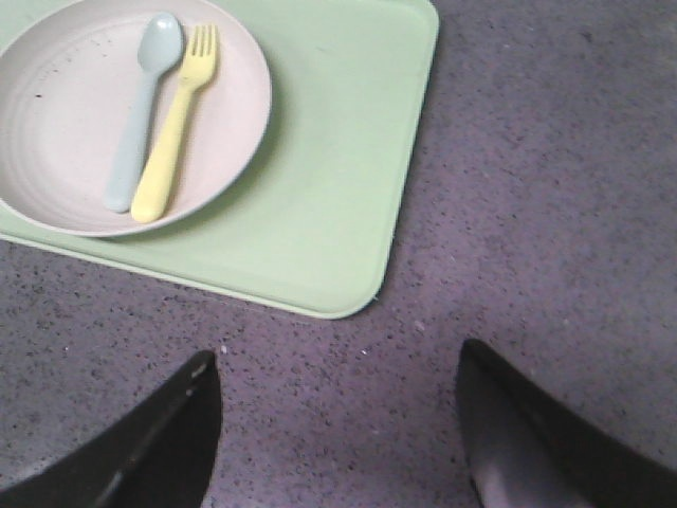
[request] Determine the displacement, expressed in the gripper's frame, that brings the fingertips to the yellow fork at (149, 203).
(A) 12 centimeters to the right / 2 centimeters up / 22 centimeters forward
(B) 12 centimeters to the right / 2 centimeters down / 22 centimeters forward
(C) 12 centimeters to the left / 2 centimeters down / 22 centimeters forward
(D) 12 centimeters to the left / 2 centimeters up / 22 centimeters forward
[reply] (C)
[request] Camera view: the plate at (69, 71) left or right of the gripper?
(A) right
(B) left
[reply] (B)
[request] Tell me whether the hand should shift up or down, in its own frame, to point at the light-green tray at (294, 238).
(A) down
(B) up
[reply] (A)
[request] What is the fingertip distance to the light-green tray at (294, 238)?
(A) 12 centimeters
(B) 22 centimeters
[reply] (B)
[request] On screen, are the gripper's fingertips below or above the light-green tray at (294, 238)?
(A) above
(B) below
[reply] (B)
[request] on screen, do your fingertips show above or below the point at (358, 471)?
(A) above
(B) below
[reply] (A)
